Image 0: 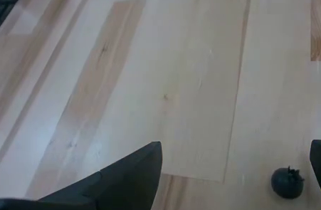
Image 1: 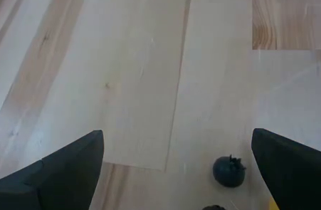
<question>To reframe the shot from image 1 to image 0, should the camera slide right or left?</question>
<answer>left</answer>
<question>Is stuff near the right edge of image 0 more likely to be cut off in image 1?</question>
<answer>no</answer>
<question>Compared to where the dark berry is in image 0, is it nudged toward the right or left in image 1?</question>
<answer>left</answer>
